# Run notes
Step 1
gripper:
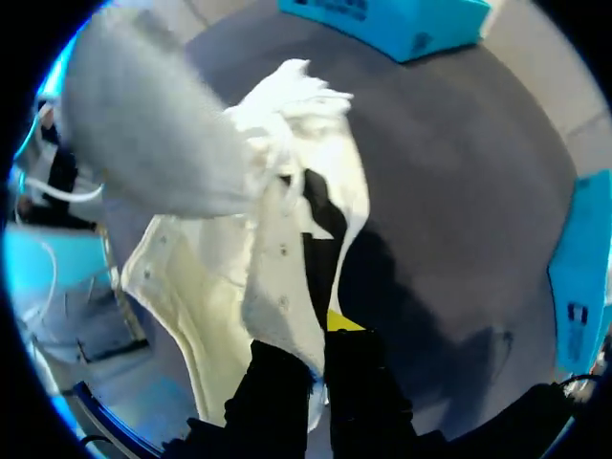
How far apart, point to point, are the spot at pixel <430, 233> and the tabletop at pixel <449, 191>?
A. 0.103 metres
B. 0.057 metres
B. 0.057 metres
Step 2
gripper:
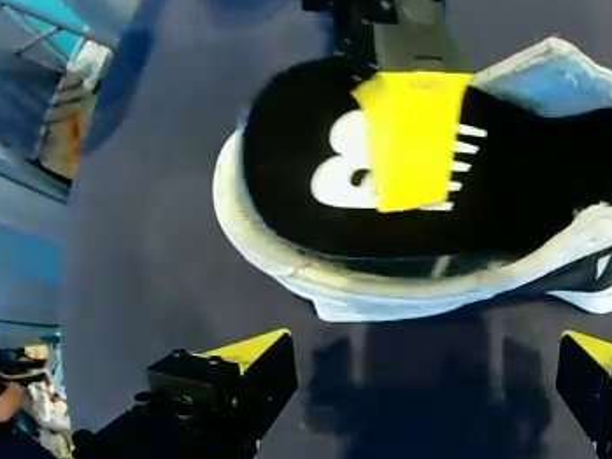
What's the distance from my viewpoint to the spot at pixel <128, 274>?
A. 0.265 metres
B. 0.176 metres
A. 0.265 metres
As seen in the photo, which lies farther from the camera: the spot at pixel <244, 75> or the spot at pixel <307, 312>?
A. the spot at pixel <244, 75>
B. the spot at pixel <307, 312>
A. the spot at pixel <244, 75>
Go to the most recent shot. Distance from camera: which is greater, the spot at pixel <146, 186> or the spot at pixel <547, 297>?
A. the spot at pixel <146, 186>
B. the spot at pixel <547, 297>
A. the spot at pixel <146, 186>
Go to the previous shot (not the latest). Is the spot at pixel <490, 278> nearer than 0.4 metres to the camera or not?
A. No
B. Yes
B. Yes
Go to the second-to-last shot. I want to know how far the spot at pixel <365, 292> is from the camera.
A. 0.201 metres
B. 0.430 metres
A. 0.201 metres
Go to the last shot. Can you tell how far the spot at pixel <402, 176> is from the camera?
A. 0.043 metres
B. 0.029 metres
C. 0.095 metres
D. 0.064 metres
C. 0.095 metres
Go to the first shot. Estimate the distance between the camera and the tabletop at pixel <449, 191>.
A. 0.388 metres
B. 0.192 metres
B. 0.192 metres
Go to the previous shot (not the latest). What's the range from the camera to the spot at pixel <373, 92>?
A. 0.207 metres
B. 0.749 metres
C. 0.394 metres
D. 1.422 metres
A. 0.207 metres
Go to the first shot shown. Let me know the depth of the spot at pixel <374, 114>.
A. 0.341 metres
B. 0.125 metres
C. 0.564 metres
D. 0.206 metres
D. 0.206 metres
